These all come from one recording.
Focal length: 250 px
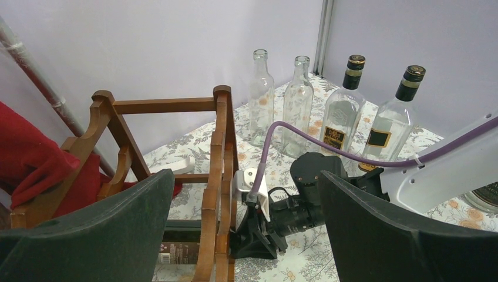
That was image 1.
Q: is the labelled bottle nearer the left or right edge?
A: right
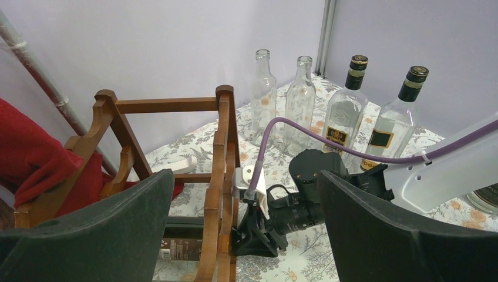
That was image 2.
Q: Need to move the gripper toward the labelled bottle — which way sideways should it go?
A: right
